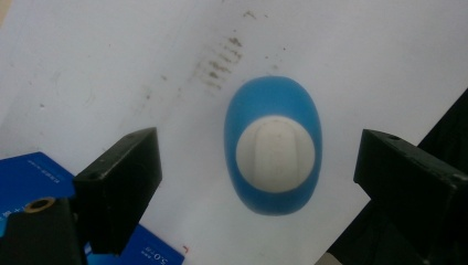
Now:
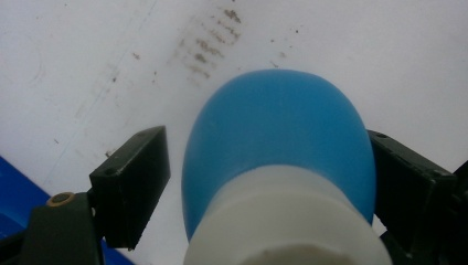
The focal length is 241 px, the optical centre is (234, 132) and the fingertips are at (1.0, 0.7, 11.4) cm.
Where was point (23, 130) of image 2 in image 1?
[78, 143]
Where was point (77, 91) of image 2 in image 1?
[120, 108]
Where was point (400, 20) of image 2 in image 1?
[360, 34]
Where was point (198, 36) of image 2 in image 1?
[210, 59]
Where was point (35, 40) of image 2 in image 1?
[87, 73]
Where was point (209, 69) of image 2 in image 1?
[220, 82]
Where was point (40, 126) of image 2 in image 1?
[91, 138]
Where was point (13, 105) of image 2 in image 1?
[70, 124]
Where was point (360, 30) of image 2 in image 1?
[331, 43]
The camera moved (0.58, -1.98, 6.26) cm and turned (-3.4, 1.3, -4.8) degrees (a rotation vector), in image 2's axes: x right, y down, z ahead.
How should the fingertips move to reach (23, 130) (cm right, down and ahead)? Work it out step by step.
In image 1: (78, 143)
Lens distortion: small
Corrected for the turn = (78, 143) rotated by (3.4, -1.3, 4.8) degrees = (70, 115)
Parallax in x = 70 - 23 = 47 px
Pixels from centre = 70 - 234 = -164 px
Depth = (focal length * move right - pixels from centre * move ahead) / parallax = (241 * 0.58 - (-164) * 6.26) / 47 = (139.78 - (-1026.64)) / 47 = 1166.42 / 47 = 24.8 cm
Right of the camera: about -22.0 cm
Down from the camera: about -0.2 cm
Offset = (right, down, depth) - fingertips = (-22.0, -0.2, 24.8) - (1.0, 0.7, 11.4) = (-23.0, -0.9, 13.4) cm
Would the fingertips close on that exact spot? no
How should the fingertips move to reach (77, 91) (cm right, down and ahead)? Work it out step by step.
In image 1: (120, 108)
Lens distortion: small
Corrected for the turn = (120, 108) rotated by (3.4, -1.3, 4.8) degrees = (115, 83)
Parallax in x = 115 - 77 = 38 px
Pixels from centre = 115 - 234 = -119 px
Depth = (focal length * move right - pixels from centre * move ahead) / parallax = (241 * 0.58 - (-119) * 6.26) / 38 = (139.78 - (-744.94)) / 38 = 884.72 / 38 = 23.3 cm
Right of the camera: about -15.3 cm
Down from the camera: about -4.1 cm
Offset = (right, down, depth) - fingertips = (-15.3, -4.1, 23.3) - (1.0, 0.7, 11.4) = (-16.3, -4.8, 11.9) cm
Would the fingertips close on that exact spot? no
